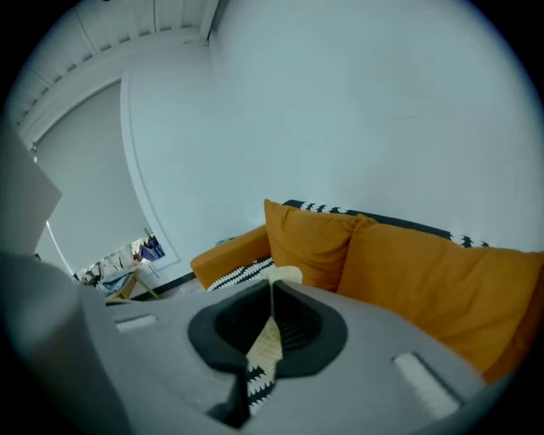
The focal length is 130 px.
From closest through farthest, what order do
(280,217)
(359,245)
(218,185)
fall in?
1. (359,245)
2. (280,217)
3. (218,185)

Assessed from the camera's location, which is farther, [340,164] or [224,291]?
[340,164]

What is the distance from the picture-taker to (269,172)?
811 millimetres

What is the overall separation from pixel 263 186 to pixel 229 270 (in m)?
0.612

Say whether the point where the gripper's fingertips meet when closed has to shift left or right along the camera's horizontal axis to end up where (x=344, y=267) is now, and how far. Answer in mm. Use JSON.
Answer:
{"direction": "right", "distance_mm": 176}

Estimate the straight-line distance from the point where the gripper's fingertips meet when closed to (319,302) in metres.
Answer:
0.052

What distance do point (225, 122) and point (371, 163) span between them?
1295 millimetres

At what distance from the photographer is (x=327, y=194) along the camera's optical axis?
52.2cm

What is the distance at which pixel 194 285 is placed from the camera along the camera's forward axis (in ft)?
3.530

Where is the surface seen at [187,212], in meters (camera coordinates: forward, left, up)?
(1.061, 0.794, 0.036)

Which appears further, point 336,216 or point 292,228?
point 292,228

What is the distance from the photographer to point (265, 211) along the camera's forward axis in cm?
64.0

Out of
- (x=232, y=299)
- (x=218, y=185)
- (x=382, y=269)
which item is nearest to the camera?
(x=232, y=299)

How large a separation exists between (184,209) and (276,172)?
0.911m

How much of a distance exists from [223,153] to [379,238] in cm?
130.9

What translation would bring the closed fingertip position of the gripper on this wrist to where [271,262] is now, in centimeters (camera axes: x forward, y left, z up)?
(58.0, 0.1, -19.9)

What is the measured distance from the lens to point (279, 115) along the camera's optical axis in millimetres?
554

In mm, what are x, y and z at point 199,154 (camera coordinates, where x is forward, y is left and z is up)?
(1010, 674, 572)

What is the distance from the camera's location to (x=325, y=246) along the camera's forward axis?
338mm

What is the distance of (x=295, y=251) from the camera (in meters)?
0.439

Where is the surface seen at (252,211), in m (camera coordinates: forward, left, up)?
(1.274, 0.203, 0.047)

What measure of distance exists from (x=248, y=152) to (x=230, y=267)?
2.705 ft

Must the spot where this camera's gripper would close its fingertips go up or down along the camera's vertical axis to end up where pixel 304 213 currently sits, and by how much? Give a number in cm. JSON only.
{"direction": "up", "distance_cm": 6.4}

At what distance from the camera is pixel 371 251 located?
0.727 feet

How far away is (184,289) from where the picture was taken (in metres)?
1.025

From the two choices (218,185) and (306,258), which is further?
(218,185)

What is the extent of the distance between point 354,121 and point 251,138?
28.17 inches
